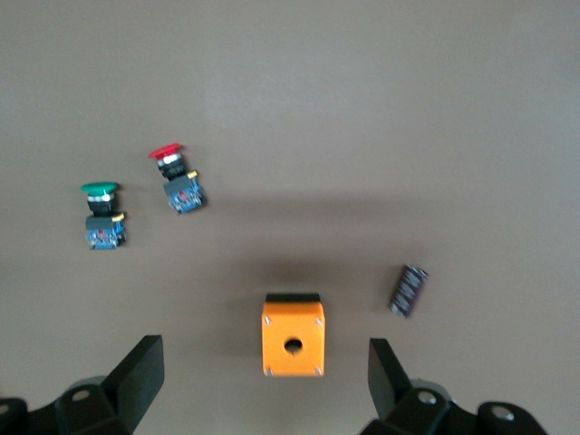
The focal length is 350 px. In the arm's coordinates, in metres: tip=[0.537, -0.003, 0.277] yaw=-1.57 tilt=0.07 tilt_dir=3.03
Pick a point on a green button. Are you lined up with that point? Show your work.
Green button: pixel (101, 217)
Spot straight below the gripper: (283, 225)
Error right in the picture ≈ -0.213 m
Error up in the picture ≈ 0.018 m
Picture right, in the arm's axes = (cos(yaw), sin(yaw)) = (cos(-1.57), sin(-1.57)) = (0.001, -1.000)
Picture up, in the arm's axes = (-sin(yaw), cos(yaw)) = (1.000, 0.001)
Move = error right * picture right + error up * picture up = -0.213 * (0.001, -1.000) + 0.018 * (1.000, 0.001) = (0.018, 0.213) m
Goal = tip + move = (0.537, -0.003) + (0.018, 0.213) = (0.555, 0.210) m
Length of the move = sqrt(0.018^2 + 0.213^2) = 0.214 m
Lined up (within 0.02 m)? 0.214 >= 0.02, so no
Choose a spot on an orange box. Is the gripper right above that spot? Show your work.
Orange box: pixel (292, 334)
Spot straight below the gripper: (283, 225)
Error right in the picture ≈ 0.010 m
Error up in the picture ≈ -0.119 m
Picture right, in the arm's axes = (cos(yaw), sin(yaw)) = (cos(-1.57), sin(-1.57)) = (0.001, -1.000)
Picture up, in the arm's axes = (-sin(yaw), cos(yaw)) = (1.000, 0.001)
Move = error right * picture right + error up * picture up = 0.010 * (0.001, -1.000) + (-0.119) * (1.000, 0.001) = (-0.119, -0.010) m
Goal = tip + move = (0.537, -0.003) + (-0.119, -0.010) = (0.418, -0.013) m
Length of the move = sqrt((-0.119)^2 + (-0.010)^2) = 0.119 m
Lined up (within 0.02 m)? 0.119 >= 0.02, so no
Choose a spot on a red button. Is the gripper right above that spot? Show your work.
Red button: pixel (178, 179)
Spot straight below the gripper: (283, 225)
Error right in the picture ≈ -0.119 m
Error up in the picture ≈ 0.061 m
Picture right, in the arm's axes = (cos(yaw), sin(yaw)) = (cos(-1.57), sin(-1.57)) = (0.001, -1.000)
Picture up, in the arm's axes = (-sin(yaw), cos(yaw)) = (1.000, 0.001)
Move = error right * picture right + error up * picture up = -0.119 * (0.001, -1.000) + 0.061 * (1.000, 0.001) = (0.061, 0.119) m
Goal = tip + move = (0.537, -0.003) + (0.061, 0.119) = (0.598, 0.116) m
Length of the move = sqrt(0.061^2 + 0.119^2) = 0.134 m
Lined up (within 0.02 m)? 0.134 >= 0.02, so no
